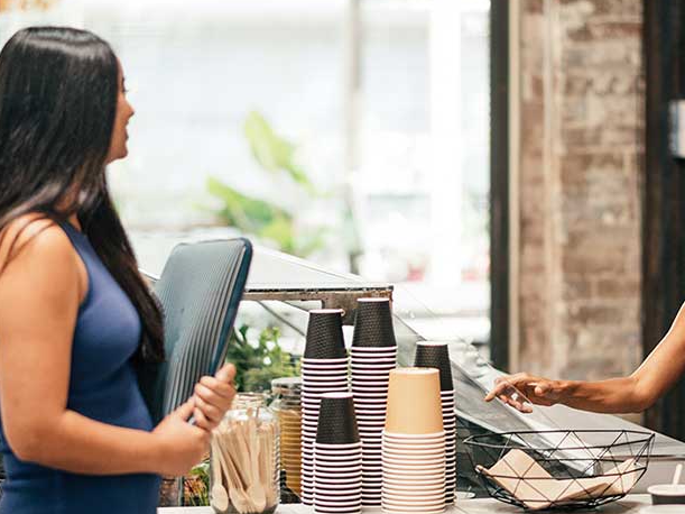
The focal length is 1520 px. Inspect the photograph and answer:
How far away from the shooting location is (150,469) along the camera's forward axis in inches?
84.4

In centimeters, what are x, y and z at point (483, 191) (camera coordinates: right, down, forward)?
(65, -30, 700)

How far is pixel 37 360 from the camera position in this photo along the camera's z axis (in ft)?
6.62

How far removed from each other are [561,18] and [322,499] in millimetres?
4283

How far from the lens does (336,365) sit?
2789 millimetres

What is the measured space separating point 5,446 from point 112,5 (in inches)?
192

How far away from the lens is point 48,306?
6.66 feet

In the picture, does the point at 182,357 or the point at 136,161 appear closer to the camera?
the point at 182,357

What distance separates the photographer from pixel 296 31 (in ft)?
22.9

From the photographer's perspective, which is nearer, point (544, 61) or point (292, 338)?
point (292, 338)

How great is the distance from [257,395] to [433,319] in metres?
0.93

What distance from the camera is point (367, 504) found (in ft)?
9.06

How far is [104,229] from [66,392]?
33 cm

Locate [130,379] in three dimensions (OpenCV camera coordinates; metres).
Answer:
(-0.31, 0.18, 2.21)

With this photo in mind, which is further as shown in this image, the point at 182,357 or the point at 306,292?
the point at 306,292

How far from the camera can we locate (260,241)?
22.7 ft

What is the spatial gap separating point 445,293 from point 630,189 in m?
0.99

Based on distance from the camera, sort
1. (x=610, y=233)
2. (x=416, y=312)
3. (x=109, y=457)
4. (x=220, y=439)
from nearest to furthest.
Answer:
(x=109, y=457) < (x=220, y=439) < (x=416, y=312) < (x=610, y=233)

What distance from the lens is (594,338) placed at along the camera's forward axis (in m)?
6.60

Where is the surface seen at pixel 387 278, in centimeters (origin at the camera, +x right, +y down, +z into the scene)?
(21, 10, 698)

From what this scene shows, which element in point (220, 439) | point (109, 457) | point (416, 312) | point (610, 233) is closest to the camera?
point (109, 457)

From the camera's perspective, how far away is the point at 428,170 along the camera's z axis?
23.1ft

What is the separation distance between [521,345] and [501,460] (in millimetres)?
4058
